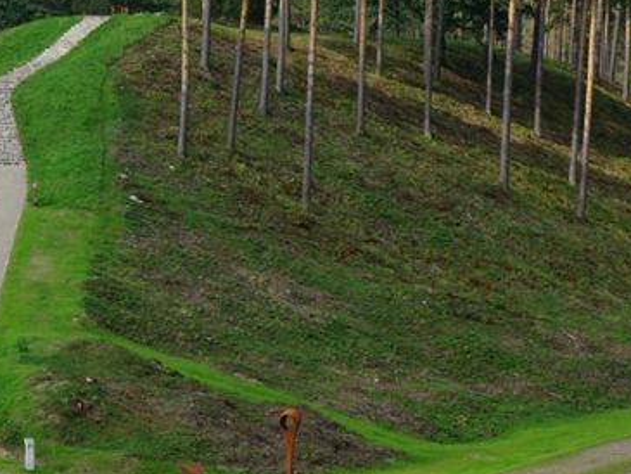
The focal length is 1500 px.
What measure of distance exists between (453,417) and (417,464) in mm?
7144

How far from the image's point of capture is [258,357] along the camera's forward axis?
56.8 m

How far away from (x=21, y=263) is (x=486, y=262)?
24309 millimetres

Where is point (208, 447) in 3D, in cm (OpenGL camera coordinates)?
(-330, -642, -4624)

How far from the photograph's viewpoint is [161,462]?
4489 cm

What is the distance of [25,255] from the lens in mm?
61026

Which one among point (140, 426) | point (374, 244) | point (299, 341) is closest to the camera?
point (140, 426)

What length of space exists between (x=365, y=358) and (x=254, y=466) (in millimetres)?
14704

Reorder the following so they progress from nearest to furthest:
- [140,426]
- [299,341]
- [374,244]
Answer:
[140,426], [299,341], [374,244]

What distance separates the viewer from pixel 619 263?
257 ft

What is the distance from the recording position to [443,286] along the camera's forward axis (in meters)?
69.9

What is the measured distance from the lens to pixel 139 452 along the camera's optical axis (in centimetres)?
4524

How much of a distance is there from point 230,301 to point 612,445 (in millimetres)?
16770

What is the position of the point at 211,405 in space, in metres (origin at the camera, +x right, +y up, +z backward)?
(-3.39, -5.47, -49.03)

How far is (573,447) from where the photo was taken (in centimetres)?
5192

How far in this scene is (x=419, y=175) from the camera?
79.9 m

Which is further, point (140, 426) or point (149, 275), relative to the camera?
point (149, 275)

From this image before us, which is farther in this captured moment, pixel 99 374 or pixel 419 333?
pixel 419 333

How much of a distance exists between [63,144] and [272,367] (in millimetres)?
23663

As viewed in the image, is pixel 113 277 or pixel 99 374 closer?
pixel 99 374

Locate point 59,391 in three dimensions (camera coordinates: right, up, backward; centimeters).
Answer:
(-809, -489, -4731)

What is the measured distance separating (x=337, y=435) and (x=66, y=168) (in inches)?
1049

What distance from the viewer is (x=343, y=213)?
242ft
